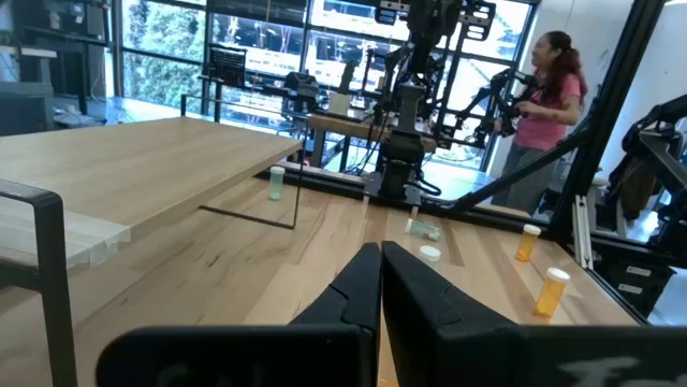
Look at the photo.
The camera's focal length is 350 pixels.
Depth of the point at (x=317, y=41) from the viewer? 387 cm
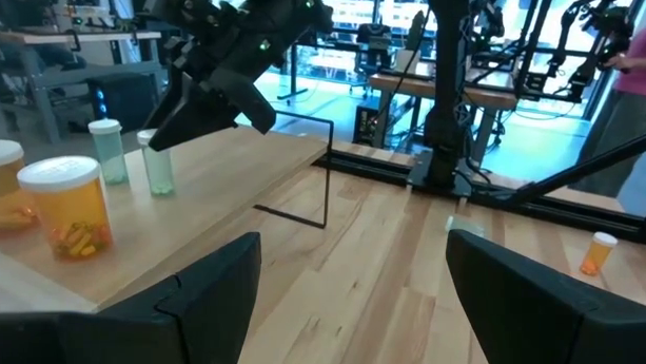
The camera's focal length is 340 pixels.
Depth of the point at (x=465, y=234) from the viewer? 10 cm
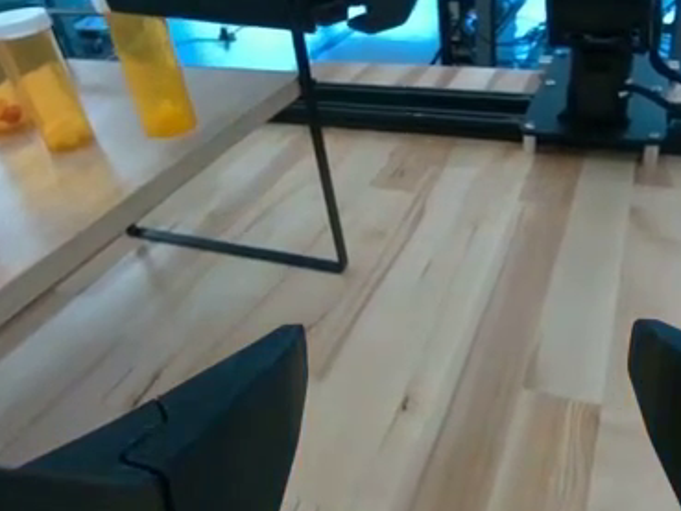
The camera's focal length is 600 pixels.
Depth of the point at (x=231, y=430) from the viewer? 8 cm
